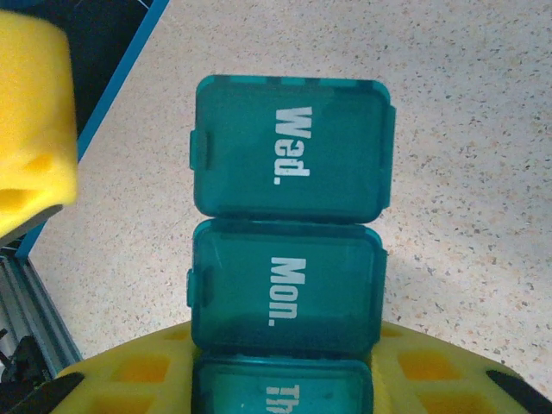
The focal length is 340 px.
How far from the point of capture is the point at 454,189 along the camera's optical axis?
9.07 inches

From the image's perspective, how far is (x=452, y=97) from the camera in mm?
250

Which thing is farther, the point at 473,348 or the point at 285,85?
the point at 473,348

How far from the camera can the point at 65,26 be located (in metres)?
0.538

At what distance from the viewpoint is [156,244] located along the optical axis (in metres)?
0.382

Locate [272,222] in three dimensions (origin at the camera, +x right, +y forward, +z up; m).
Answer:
(-0.001, 0.068, -0.003)

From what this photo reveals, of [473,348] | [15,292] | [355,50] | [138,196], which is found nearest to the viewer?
[473,348]

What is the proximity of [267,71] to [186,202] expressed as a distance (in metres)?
0.171

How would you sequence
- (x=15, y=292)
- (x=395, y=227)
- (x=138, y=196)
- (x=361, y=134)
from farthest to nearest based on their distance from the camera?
1. (x=15, y=292)
2. (x=138, y=196)
3. (x=395, y=227)
4. (x=361, y=134)

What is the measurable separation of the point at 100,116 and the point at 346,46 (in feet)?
1.500

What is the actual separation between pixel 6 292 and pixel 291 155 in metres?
0.676

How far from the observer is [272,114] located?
6.6cm

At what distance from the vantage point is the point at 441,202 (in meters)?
0.233

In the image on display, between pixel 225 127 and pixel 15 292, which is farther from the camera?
pixel 15 292

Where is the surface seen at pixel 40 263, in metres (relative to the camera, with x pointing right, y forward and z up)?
(-0.367, 0.519, -0.082)

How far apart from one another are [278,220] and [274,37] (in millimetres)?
372

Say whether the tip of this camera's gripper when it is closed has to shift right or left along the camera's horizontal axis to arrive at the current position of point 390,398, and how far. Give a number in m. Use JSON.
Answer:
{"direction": "right", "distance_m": 0.019}

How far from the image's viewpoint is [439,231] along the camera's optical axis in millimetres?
227

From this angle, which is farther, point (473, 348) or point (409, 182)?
point (409, 182)

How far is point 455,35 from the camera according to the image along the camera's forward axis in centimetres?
26.4

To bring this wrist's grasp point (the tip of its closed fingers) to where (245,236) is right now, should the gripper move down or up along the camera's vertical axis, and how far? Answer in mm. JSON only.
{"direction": "up", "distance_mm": 29}

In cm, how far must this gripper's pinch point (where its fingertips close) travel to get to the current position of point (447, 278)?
16.4

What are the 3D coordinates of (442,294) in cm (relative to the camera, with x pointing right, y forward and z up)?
(10.6, 21.5, -5.4)

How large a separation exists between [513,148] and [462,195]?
1.68 inches

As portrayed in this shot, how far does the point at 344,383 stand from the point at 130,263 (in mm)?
378

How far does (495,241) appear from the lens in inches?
8.19

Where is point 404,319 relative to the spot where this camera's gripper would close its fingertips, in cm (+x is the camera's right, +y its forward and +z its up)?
(8.3, 12.9, -3.8)
